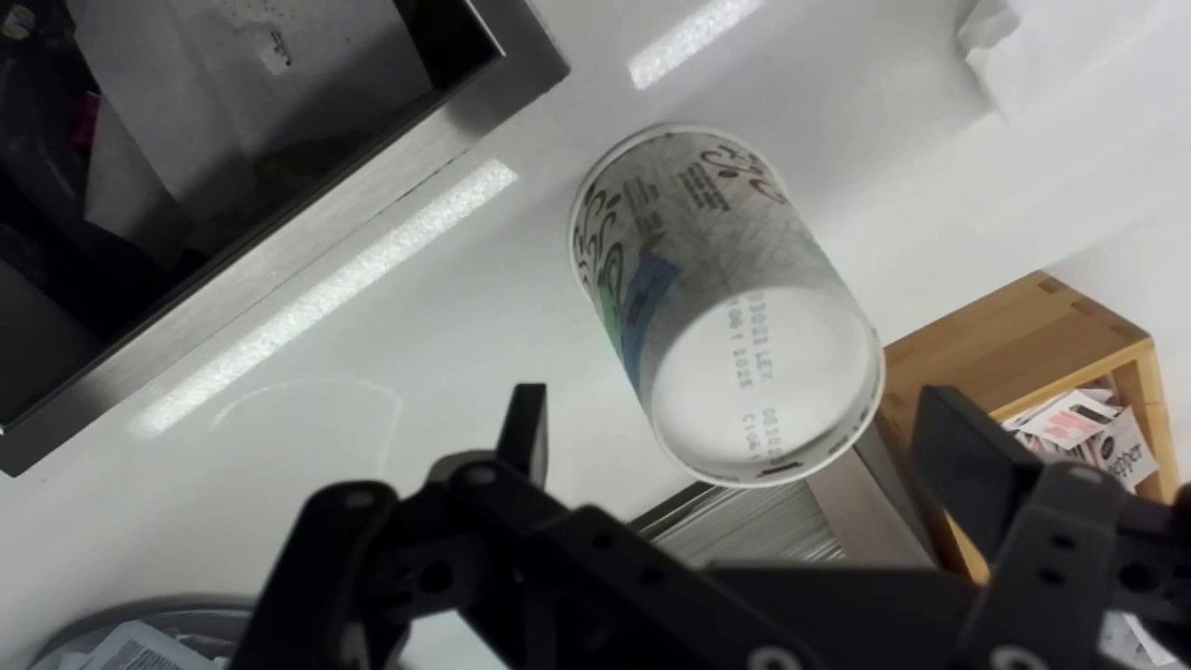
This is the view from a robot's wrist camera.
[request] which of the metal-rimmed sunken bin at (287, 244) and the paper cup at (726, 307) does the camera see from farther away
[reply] the metal-rimmed sunken bin
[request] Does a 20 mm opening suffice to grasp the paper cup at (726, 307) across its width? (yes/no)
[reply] no
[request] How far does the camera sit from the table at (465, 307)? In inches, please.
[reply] 11 in
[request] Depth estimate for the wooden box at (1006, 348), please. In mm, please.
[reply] 267 mm
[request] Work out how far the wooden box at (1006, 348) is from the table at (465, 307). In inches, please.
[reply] 8 in
